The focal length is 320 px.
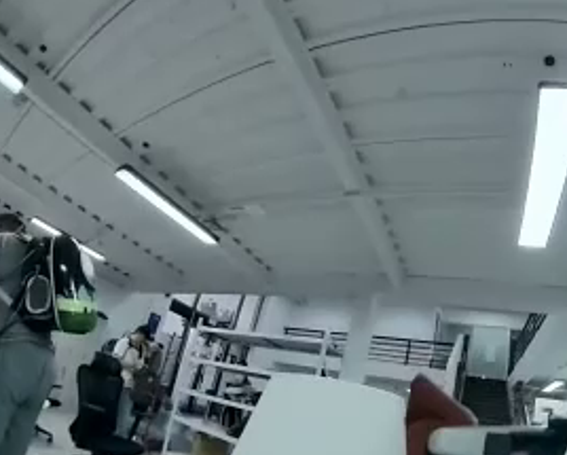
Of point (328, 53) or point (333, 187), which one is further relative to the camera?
point (333, 187)

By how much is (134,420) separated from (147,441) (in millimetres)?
1332

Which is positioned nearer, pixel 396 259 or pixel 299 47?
pixel 299 47

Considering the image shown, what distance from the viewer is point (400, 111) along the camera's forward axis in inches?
78.04

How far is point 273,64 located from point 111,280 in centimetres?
475.3

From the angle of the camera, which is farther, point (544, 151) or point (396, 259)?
point (396, 259)

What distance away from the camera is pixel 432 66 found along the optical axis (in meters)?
1.673

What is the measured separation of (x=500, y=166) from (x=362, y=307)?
2230 mm

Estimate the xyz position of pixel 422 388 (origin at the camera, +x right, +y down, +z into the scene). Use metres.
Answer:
(0.120, 0.136, 0.236)

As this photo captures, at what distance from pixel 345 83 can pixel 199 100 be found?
1.066 metres

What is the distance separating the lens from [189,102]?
2497 mm

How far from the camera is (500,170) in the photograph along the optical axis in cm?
195.9

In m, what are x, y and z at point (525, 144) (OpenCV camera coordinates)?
(1.444, -0.626, 1.726)

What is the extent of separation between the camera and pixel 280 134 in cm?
250.5

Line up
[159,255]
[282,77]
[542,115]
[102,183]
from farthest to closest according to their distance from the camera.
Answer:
[159,255] > [102,183] > [282,77] > [542,115]

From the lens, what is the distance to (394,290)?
350.3 centimetres

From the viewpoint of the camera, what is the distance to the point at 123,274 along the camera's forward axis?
5623mm

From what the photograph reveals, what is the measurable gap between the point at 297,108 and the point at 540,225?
173.6 cm

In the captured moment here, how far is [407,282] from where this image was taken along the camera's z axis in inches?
137.29

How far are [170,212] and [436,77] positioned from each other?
2.421 m

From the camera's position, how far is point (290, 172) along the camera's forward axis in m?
2.820

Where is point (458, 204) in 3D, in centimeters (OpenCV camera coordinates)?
(135.8, -25.5, 238.8)

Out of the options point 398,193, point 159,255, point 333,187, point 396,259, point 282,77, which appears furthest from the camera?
point 159,255
